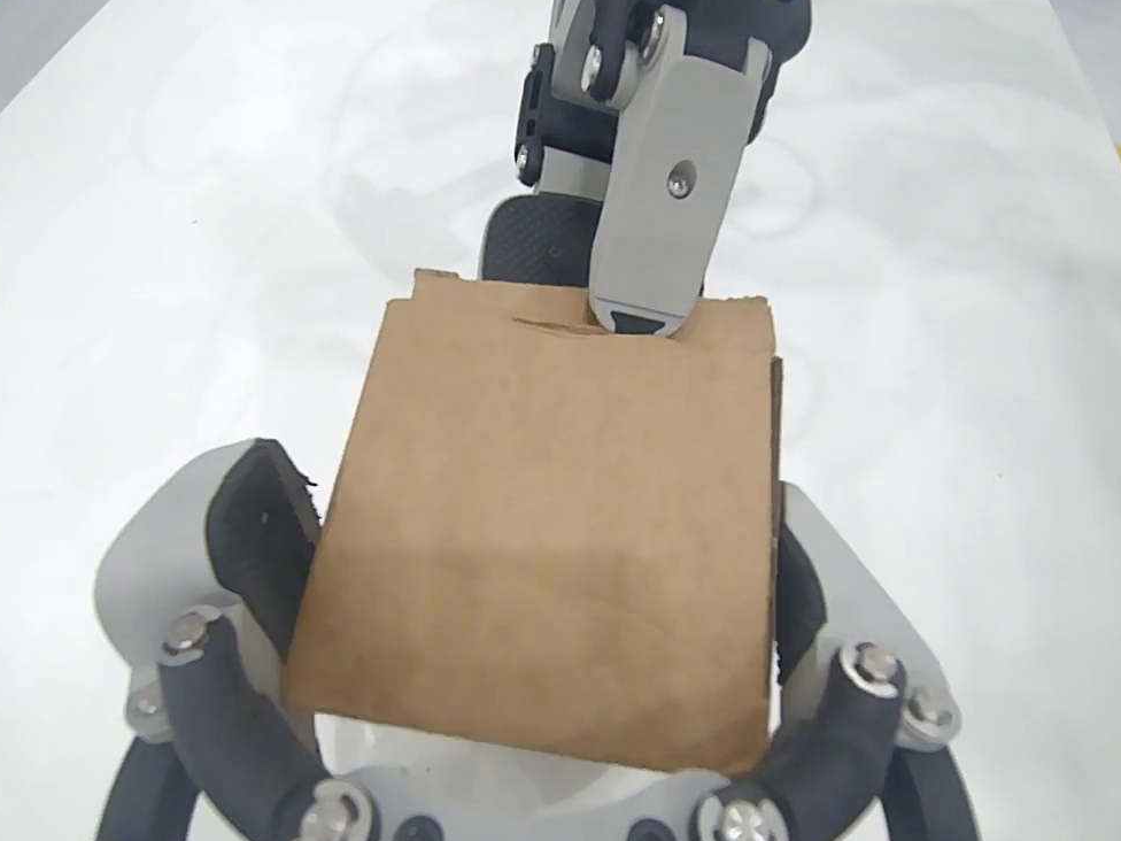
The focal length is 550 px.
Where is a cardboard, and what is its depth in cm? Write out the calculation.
Position in the image: (549, 547)
Edges: (523, 747), (560, 289)
Apparent size = sqrt((560 - 523)^2 + (747 - 289)^2) = 459 px
Real size ≈ 8.8 cm
Depth = focal length * real size / apparent size = 550 * 8.8 / 459 = 10.5 cm
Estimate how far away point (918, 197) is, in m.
0.27
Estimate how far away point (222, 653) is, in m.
0.07
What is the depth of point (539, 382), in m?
0.11
